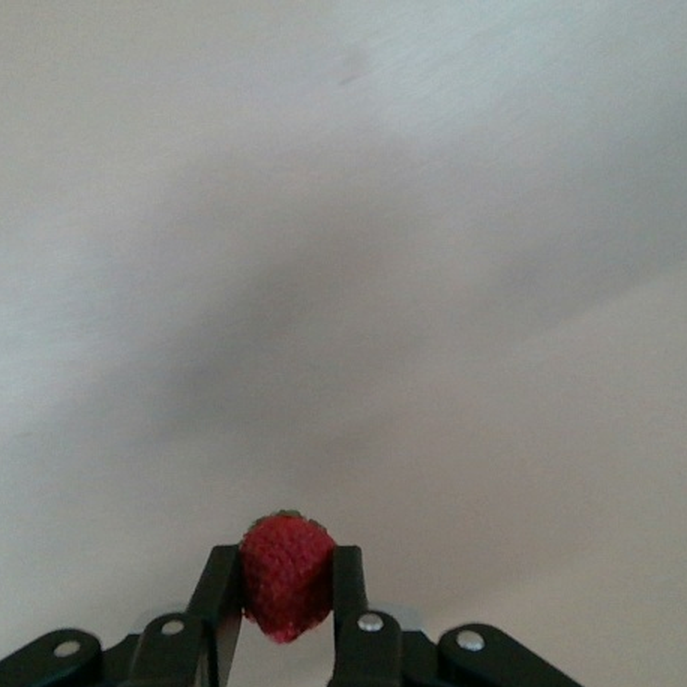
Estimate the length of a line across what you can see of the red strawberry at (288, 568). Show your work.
True size: about 3.4 cm
Opposite edges: (288, 512), (288, 641)
Size in pixels = 641 - 512 = 129 px
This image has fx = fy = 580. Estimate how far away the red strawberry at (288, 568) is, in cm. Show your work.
Depth = focal length * true size / size in pixels = 580 * 3.4 / 129 = 15.3 cm
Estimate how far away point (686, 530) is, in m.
0.304
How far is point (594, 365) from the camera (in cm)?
27.5
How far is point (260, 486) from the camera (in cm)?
31.3
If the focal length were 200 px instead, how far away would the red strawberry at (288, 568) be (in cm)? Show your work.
Depth = focal length * true size / size in pixels = 200 * 3.4 / 129 = 5.3 cm
